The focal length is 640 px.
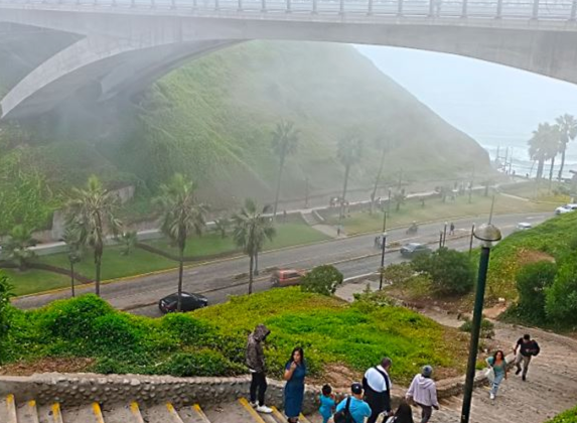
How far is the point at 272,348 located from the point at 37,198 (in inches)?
1107

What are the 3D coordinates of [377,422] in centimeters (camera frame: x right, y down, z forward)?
(145, 346, 1054)

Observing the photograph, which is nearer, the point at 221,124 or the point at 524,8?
the point at 524,8

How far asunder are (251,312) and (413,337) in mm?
5707

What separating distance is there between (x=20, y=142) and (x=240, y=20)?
59.9ft

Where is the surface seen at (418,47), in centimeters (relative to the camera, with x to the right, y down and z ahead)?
(562, -708, 2769)

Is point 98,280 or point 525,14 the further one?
point 98,280

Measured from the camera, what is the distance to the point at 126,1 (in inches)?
1408

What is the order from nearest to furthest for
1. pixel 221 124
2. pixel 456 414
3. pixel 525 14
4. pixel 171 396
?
1. pixel 171 396
2. pixel 456 414
3. pixel 525 14
4. pixel 221 124

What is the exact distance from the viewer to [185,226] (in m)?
29.1

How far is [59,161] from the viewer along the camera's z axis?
4071cm

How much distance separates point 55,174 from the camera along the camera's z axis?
39593mm

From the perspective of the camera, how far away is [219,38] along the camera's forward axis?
113ft

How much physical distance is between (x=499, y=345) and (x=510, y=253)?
11566 millimetres

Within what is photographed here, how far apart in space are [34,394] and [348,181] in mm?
51375

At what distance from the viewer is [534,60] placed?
24.3 m

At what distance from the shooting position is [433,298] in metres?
25.6

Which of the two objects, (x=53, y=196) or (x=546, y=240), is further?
(x=53, y=196)

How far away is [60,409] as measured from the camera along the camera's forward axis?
9.14 meters

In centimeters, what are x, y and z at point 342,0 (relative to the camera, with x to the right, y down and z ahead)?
(244, -945, 2861)

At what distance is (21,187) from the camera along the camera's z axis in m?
37.4

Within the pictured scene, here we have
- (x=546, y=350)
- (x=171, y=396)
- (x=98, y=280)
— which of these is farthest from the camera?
(x=98, y=280)

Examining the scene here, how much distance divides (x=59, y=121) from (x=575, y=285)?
3702 centimetres
